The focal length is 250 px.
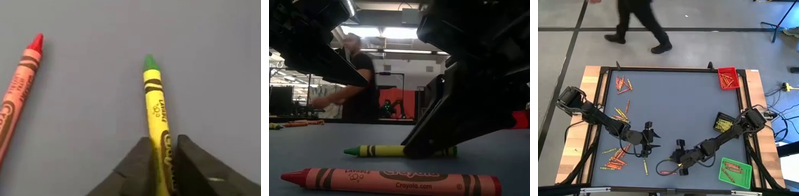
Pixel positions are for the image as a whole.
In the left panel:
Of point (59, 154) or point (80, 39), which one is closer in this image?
point (59, 154)

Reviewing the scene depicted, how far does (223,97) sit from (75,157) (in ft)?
0.218

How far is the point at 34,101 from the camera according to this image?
0.359ft

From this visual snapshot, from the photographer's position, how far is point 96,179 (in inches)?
3.68

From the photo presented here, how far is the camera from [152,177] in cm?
8.9

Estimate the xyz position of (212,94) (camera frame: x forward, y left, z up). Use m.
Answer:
(0.107, -0.036, 0.002)

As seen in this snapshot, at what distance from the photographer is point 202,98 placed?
0.107m

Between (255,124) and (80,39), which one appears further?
(80,39)

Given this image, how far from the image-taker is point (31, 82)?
112mm

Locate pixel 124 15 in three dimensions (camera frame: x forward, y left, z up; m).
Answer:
(0.129, 0.003, 0.041)

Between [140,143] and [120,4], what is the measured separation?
0.243 feet

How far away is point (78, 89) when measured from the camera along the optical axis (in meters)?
0.111

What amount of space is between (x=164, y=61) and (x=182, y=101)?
0.83 inches

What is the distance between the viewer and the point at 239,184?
6.4cm

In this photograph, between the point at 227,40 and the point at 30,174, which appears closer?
the point at 30,174

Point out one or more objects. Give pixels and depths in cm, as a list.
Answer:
- yellow-green crayon (159, 127): 9.7 cm

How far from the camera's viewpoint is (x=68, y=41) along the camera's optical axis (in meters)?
0.122
